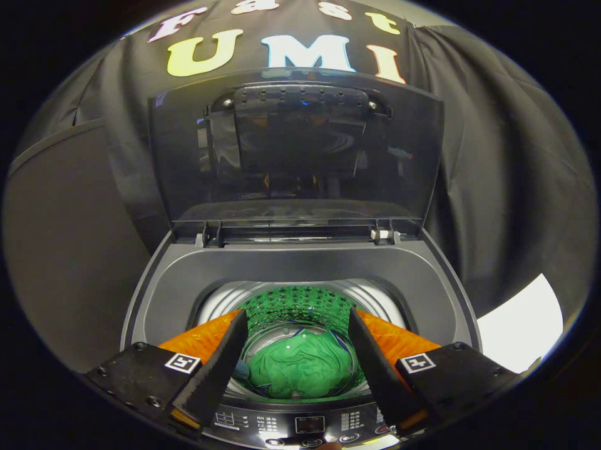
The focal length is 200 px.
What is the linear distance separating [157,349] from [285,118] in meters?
0.224

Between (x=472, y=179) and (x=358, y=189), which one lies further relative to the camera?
(x=472, y=179)

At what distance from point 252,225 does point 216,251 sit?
56 mm

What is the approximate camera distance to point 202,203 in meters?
0.226

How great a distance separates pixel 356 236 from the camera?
25.9 centimetres

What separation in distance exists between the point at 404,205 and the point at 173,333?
1.108ft

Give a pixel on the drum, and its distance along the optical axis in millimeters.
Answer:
(297, 303), 219 millimeters

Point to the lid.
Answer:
(297, 144)

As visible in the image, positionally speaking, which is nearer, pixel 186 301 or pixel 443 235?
pixel 186 301

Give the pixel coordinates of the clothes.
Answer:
(301, 368)

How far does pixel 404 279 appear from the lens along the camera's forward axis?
238 mm

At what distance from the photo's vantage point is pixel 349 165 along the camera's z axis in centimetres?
21.0

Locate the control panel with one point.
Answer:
(303, 425)

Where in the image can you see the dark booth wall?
[84, 207]

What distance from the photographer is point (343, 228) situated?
0.254 m

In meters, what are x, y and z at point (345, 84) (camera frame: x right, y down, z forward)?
(0.044, -0.163, 0.154)

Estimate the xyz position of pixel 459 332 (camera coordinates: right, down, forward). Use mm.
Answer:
(166, 125, 134)

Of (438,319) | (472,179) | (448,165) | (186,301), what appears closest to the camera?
(438,319)

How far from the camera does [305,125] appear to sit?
0.592 ft

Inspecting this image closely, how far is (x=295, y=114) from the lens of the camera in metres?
0.172

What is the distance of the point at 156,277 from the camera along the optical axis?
0.185m

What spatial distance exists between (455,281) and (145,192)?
97.4 cm

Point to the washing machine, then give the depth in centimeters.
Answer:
(301, 268), 23.9 centimeters
